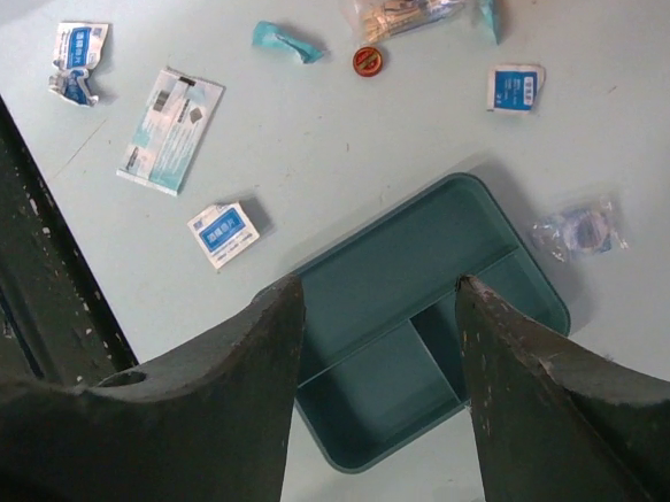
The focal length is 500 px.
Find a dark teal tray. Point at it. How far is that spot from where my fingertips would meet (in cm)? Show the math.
Where the fingertips would meet: pixel (379, 285), depth ≈ 14.9 cm
Dark teal tray: pixel (382, 380), depth ≈ 39.8 cm
Forward = object depth - fingertip depth = 39.8 - 14.9 = 24.9 cm
Right of the fingertips ≈ 0.1 cm
Down from the fingertips ≈ 10.6 cm
Distance = sqrt(forward^2 + right^2 + down^2) = sqrt(24.9^2 + 0.1^2 + 10.6^2) = 27.1 cm
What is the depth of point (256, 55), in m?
0.44
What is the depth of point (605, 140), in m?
0.42
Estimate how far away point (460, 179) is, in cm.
39.9
